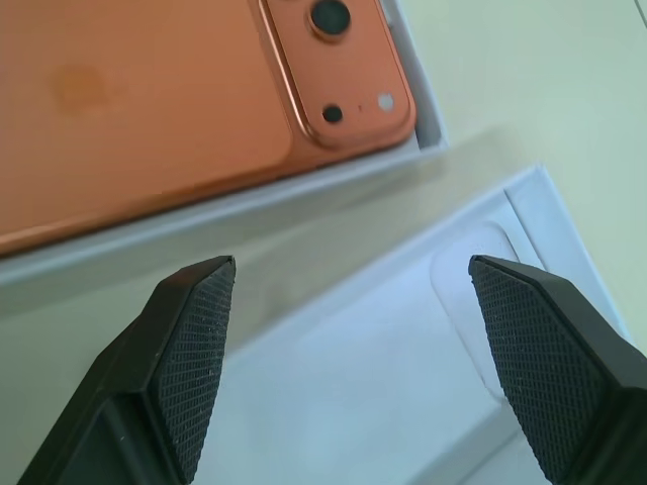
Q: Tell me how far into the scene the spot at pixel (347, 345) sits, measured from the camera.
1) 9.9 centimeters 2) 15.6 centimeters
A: 2)
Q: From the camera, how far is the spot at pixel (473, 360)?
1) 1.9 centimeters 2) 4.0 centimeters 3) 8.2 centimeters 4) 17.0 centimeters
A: 4)
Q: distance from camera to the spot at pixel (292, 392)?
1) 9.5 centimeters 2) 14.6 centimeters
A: 2)
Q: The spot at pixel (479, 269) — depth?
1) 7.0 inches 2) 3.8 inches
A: 2)
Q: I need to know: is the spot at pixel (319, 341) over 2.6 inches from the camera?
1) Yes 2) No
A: 1)
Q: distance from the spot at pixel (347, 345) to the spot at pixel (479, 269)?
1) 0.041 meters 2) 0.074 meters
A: 2)
